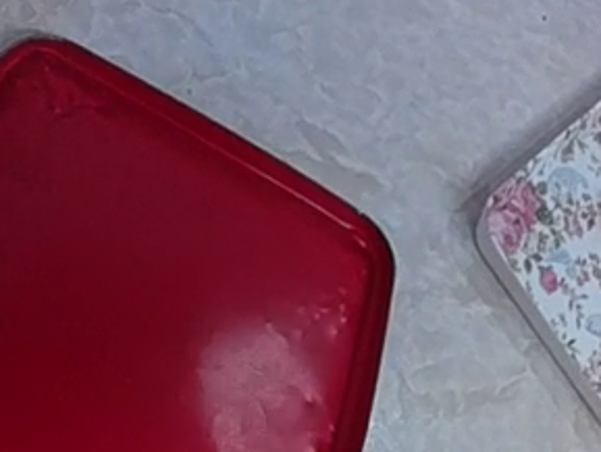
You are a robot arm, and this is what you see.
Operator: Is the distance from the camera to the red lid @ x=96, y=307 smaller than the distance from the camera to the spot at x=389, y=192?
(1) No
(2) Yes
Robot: (2) Yes
